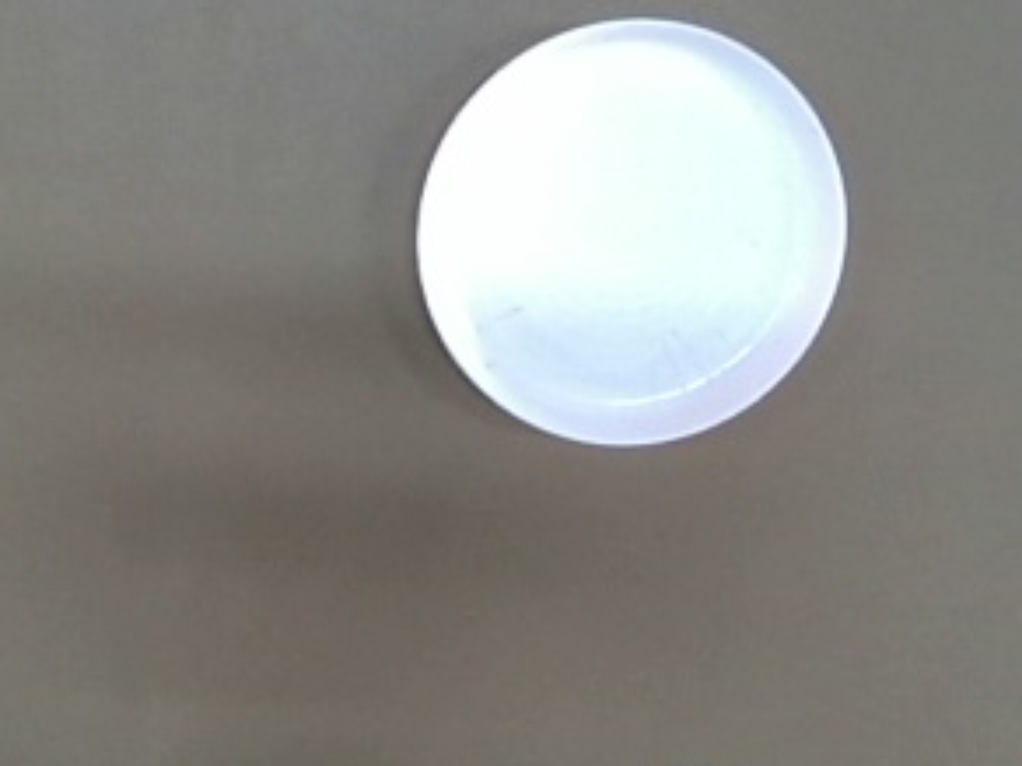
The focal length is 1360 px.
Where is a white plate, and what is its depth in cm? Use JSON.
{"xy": [631, 204], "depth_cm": 59.7}
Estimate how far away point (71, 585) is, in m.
0.63
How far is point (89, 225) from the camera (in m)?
0.60
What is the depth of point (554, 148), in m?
0.59
